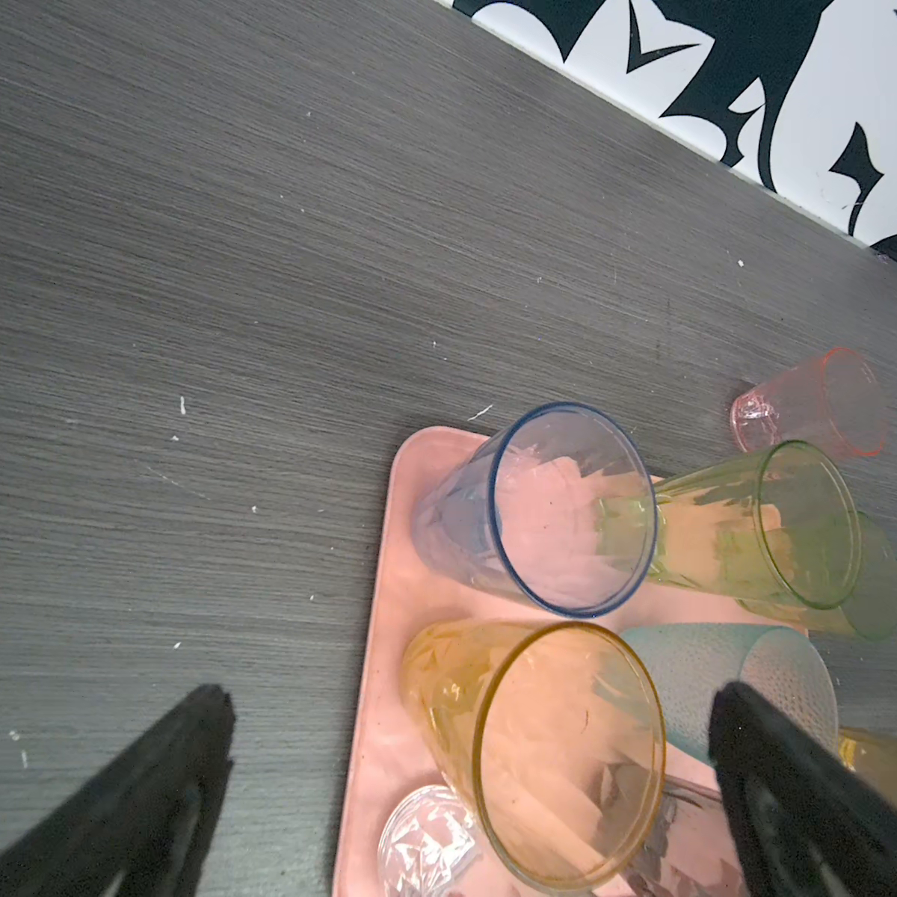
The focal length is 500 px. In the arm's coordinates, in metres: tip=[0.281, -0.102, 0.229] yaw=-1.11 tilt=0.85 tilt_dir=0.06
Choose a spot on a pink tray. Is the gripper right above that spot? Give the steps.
Pink tray: pixel (416, 599)
Where the gripper would land: (307, 635)
Offset right in the picture: about 0.064 m
Offset up in the picture: about 0.017 m
Picture right, in the arm's axes = (cos(yaw), sin(yaw)) = (cos(-1.11), sin(-1.11)) = (0.445, -0.896)
Picture up, in the arm's axes = (-sin(yaw), cos(yaw)) = (0.896, 0.445)
Move = offset right * picture right + offset up * picture up = 0.064 * (0.445, -0.896) + 0.017 * (0.896, 0.445) = (0.044, -0.050) m
New position = tip + move = (0.281, -0.102) + (0.044, -0.050) = (0.325, -0.152) m
Distance to move = sqrt(0.044^2 + (-0.050)^2) = 0.067 m
Lined up (within 0.02 m)? 0.067 >= 0.02, so no
